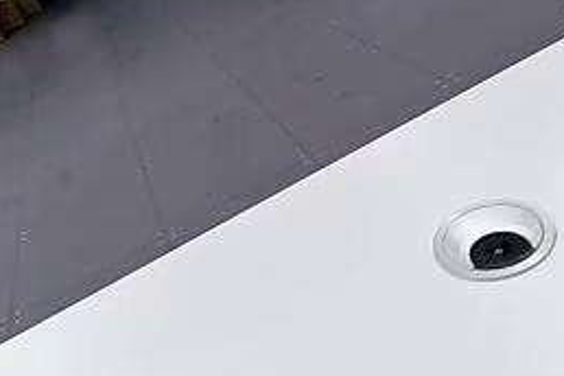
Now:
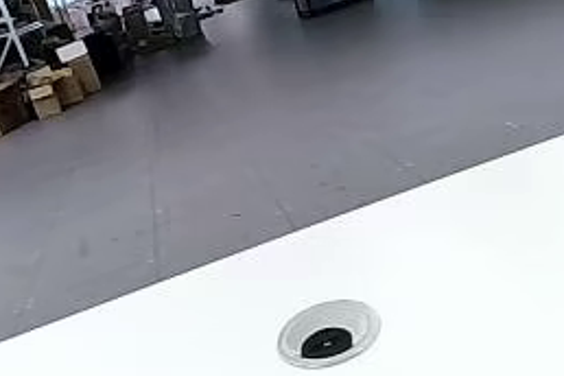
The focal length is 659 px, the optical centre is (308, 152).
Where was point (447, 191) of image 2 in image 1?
[514, 64]
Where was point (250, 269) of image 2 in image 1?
[324, 177]
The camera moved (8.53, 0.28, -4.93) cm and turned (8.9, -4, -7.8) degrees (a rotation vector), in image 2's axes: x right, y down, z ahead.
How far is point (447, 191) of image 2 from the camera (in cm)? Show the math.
In image 1: (514, 64)
Lens distortion: small
With the camera's turn undone = (514, 64) rotated by (-8.9, 4, 7.8) degrees = (568, 198)
Disparity in x = 568 - 447 = 121 px
Pixels from centre = 568 - 308 = 260 px
Depth = (focal length · move right - pixels from centre · move ahead) / disparity = (659 · 8.53 - 260 · (-4.93)) / 121 = (5621.27 - (-1281.8)) / 121 = 6903.07 / 121 = 57.1 cm
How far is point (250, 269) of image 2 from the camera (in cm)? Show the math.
In image 1: (324, 177)
Lens distortion: small
With the camera's turn undone = (324, 177) rotated by (-8.9, 4, 7.8) degrees = (360, 286)
Disparity in x = 360 - 250 = 110 px
Pixels from centre = 360 - 308 = 52 px
Depth = (focal length · move right - pixels from centre · move ahead) / disparity = (659 · 8.53 - 52 · (-4.93)) / 110 = (5621.27 - (-256.36)) / 110 = 5877.63 / 110 = 53.4 cm
